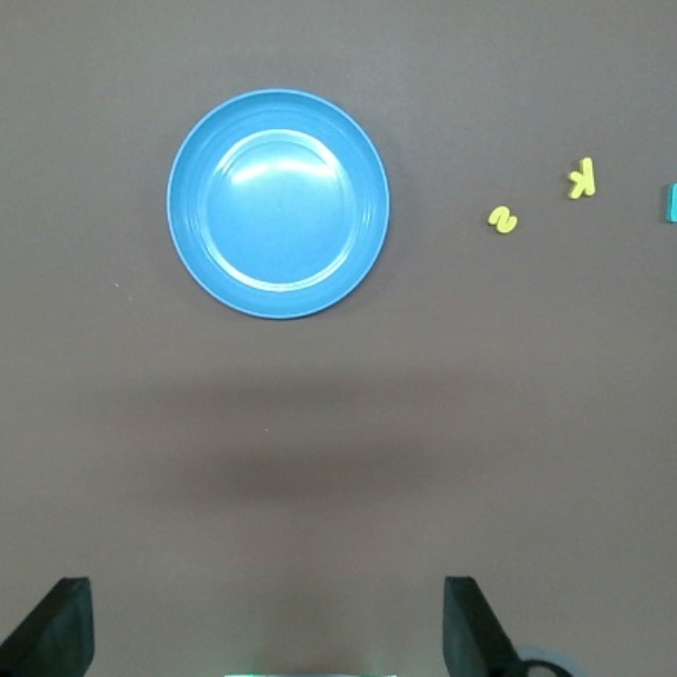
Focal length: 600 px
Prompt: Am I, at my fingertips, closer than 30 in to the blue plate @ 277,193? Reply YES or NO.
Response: YES

